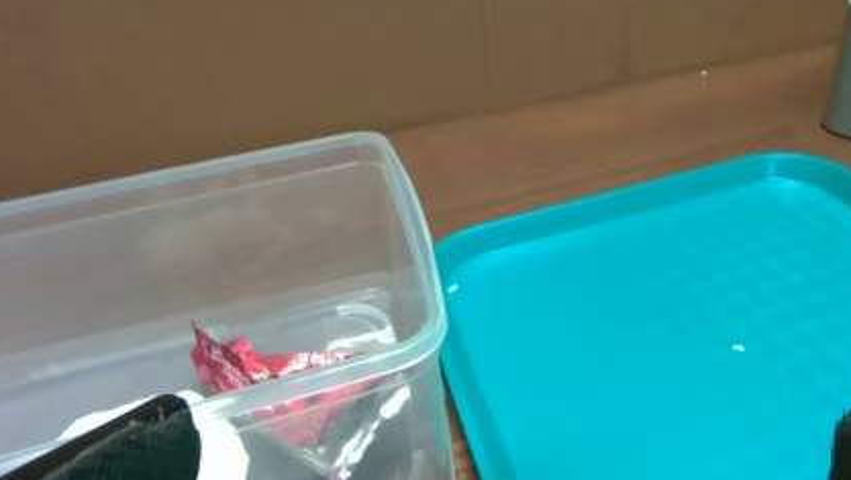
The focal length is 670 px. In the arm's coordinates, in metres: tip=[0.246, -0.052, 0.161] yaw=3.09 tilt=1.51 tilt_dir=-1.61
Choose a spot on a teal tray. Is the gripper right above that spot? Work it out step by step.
Teal tray: pixel (723, 301)
Spot straight below the gripper: below the image
Offset right in the image: about 0.102 m
Offset up in the image: about 0.229 m
Image right, in the arm's axes = (cos(yaw), sin(yaw)) = (cos(3.09), sin(3.09)) = (-0.999, 0.052)
Image up, in the arm's axes = (-sin(yaw), cos(yaw)) = (-0.052, -0.999)
Move = offset right * image right + offset up * image up = 0.102 * (-0.999, 0.052) + 0.229 * (-0.052, -0.999) = (-0.114, -0.223) m
Goal = tip + move = (0.246, -0.052) + (-0.114, -0.223) = (0.132, -0.275) m
Length of the move = sqrt((-0.114)^2 + (-0.223)^2) = 0.250 m
Lined up (within 0.02 m)? 0.250 >= 0.02, so no
